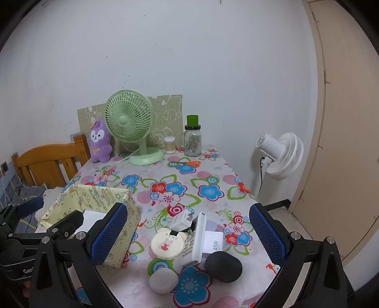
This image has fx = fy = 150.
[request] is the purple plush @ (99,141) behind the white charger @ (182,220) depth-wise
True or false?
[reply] true
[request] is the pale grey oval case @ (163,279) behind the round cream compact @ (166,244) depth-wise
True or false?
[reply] false
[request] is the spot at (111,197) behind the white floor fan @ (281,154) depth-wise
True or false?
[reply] false
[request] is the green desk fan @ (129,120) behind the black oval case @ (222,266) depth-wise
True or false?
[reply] true
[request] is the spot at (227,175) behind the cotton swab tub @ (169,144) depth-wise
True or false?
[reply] false
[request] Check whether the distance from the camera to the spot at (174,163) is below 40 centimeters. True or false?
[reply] false
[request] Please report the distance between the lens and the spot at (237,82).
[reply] Roughly 67.9 centimeters from the viewpoint.
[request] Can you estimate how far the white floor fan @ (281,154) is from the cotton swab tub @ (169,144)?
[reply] They're about 60.1 centimeters apart.
